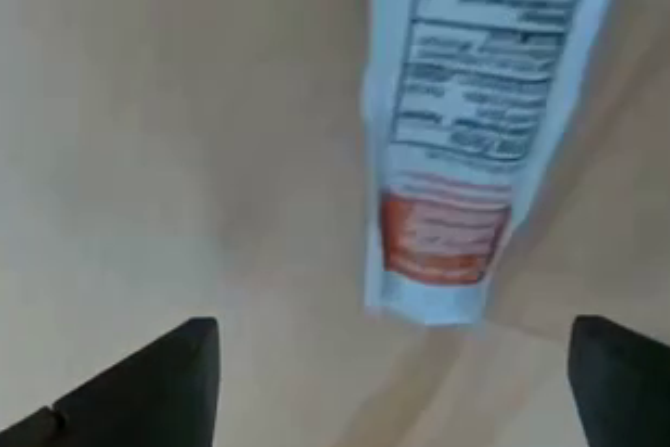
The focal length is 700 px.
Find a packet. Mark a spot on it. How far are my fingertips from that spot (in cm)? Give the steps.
Where the fingertips would meet: pixel (392, 341), depth ≈ 11.0 cm
Packet: pixel (478, 118), depth ≈ 9.1 cm
Ahead = object depth − fingertip depth = 9.1 − 11.0 = -1.9 cm
Right of the fingertips ≈ 1.0 cm
Down from the fingertips ≈ -3.2 cm
Distance = √(ahead² + right² + down²) = √((-1.9)² + 1.0² + (-3.2)²) = 3.9 cm
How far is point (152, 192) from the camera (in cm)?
10.6
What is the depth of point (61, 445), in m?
0.066
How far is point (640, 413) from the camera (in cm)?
8.5
